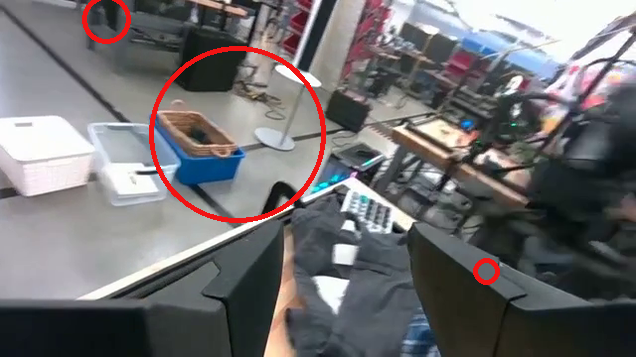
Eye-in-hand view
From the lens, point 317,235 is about 0.580 metres away.
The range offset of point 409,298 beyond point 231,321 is 0.485 metres.
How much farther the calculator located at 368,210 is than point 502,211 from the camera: 0.478 metres.
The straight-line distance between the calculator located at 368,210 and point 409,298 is 0.278 metres.
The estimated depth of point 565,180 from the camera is 0.277 metres.
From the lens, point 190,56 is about 3.050 metres away.
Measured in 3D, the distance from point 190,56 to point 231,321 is 3.454 metres.
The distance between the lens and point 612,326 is 0.040 metres.
